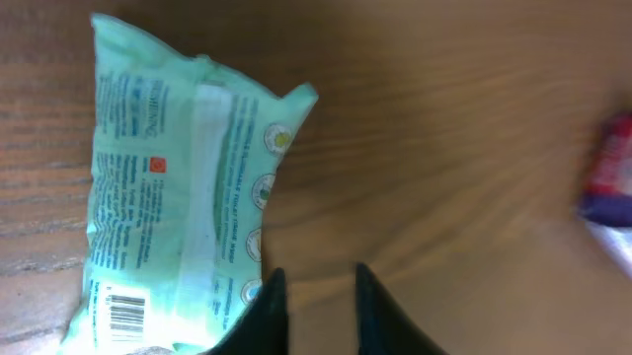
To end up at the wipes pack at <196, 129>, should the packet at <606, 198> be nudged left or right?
Left.
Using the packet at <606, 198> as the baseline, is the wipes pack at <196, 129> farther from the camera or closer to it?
Closer.
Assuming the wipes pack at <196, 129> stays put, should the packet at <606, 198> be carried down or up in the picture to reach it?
Up.
